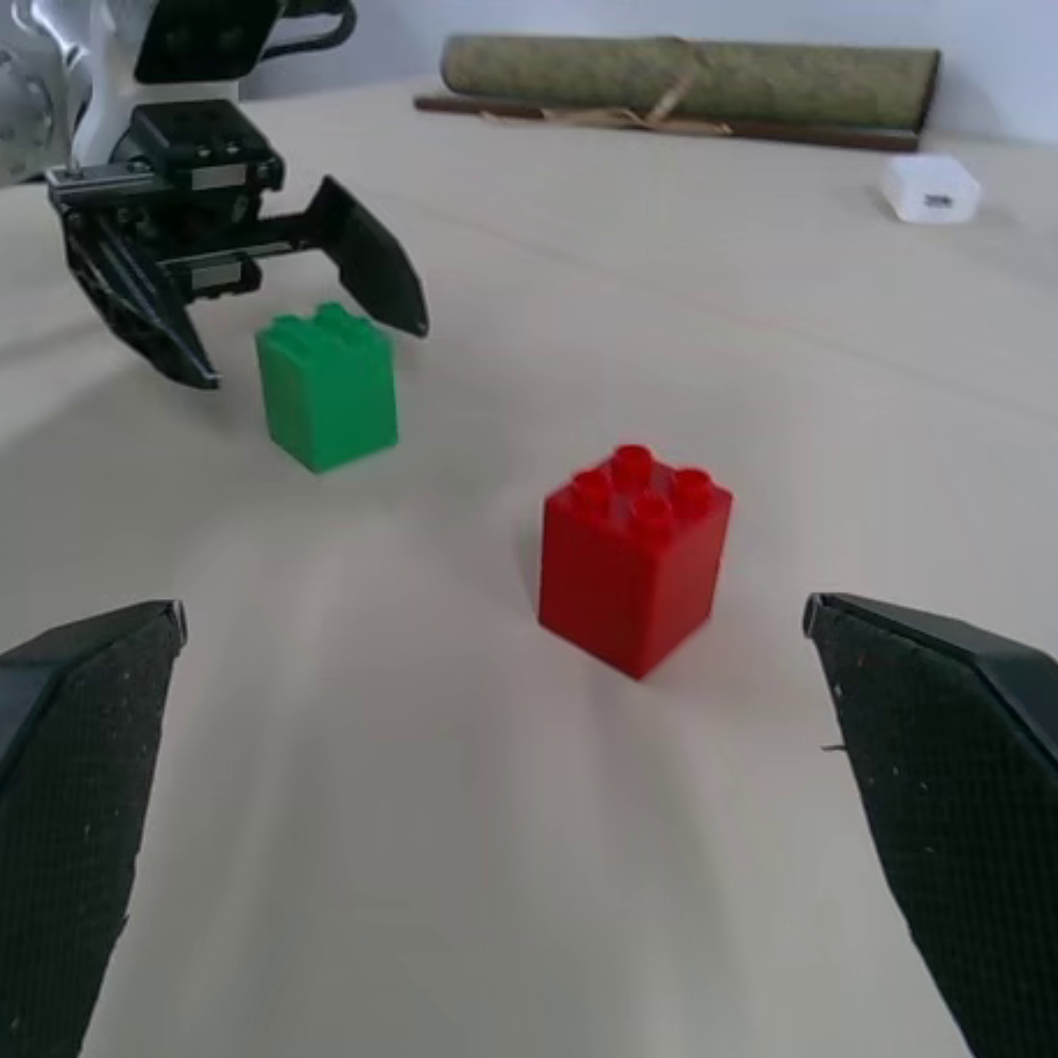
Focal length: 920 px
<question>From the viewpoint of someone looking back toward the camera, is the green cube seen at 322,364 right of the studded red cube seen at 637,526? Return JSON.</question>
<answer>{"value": "yes"}</answer>
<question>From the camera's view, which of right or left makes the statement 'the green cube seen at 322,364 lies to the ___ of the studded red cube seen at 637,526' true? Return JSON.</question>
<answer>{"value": "left"}</answer>
